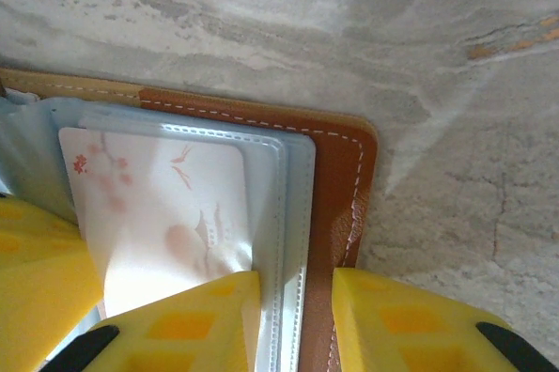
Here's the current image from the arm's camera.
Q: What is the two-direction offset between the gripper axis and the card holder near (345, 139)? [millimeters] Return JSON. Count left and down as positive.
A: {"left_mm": -10, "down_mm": -40}
